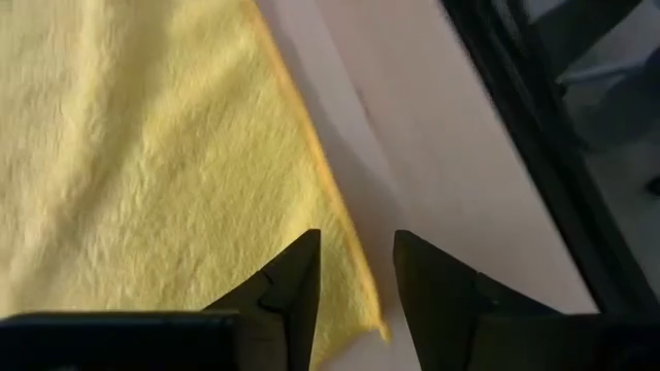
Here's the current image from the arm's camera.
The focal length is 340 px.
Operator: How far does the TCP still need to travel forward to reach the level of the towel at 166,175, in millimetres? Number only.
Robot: 42
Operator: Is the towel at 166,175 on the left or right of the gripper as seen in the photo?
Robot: left
